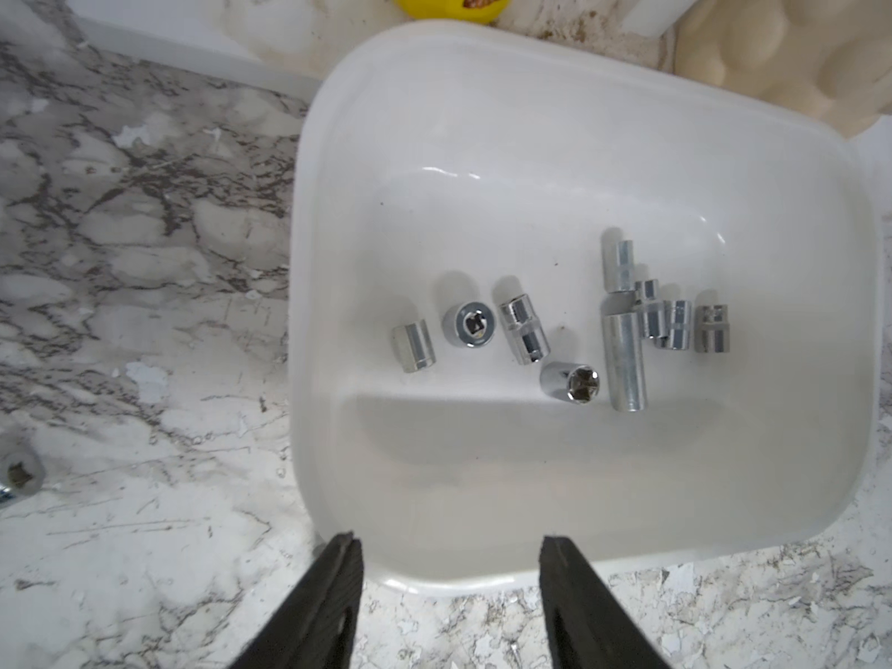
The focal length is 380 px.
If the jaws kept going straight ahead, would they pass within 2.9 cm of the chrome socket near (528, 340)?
Nope.
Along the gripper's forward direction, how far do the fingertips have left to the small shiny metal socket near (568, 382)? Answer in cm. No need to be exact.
8 cm.
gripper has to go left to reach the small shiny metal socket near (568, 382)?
Nope.
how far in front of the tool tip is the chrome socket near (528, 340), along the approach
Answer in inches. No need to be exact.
4 in.
